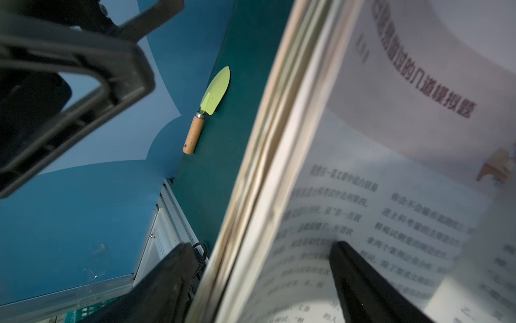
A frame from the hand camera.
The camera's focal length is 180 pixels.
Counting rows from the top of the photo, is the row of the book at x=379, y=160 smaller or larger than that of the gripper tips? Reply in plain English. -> The row number is smaller for the book at x=379, y=160.
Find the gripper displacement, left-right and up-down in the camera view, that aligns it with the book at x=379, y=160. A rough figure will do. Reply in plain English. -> 6 centimetres right and 4 centimetres up.
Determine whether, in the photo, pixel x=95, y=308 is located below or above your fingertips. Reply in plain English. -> In the photo, pixel x=95, y=308 is below the fingertips.
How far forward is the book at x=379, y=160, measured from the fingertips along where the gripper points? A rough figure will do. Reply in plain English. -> That'd be 2 centimetres.
